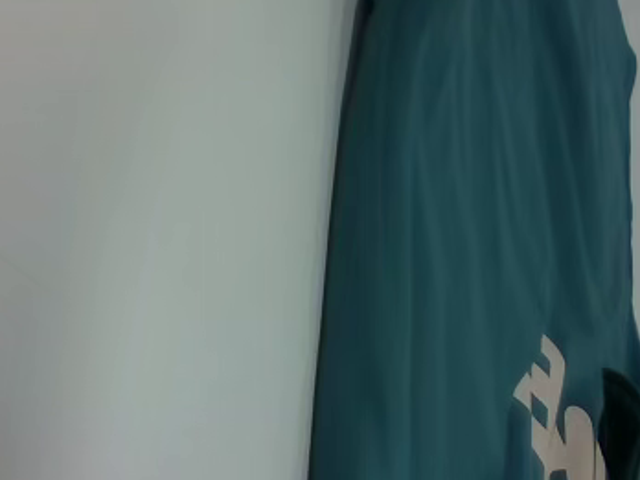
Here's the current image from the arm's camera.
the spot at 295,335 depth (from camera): 8.7 in
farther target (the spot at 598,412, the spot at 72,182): The spot at 598,412
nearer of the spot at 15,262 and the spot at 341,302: The spot at 15,262
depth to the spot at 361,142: 10.0 in
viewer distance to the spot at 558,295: 18.1 in
